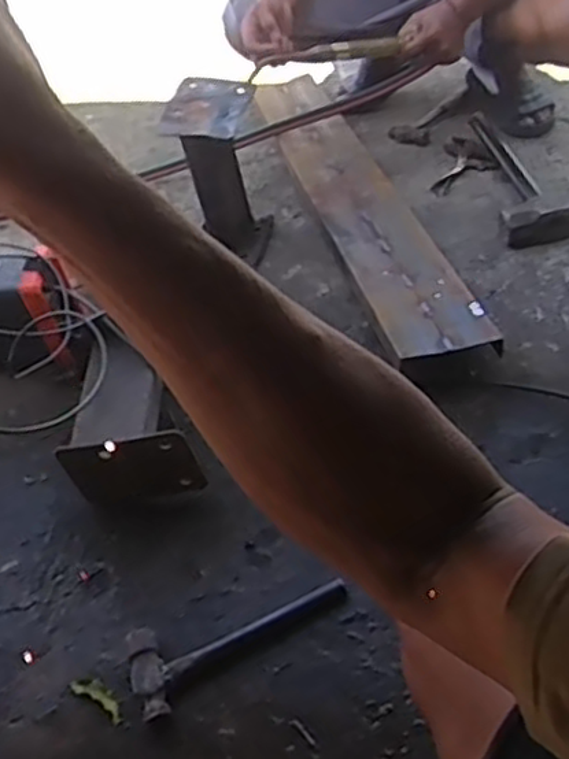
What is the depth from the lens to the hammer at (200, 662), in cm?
95.6
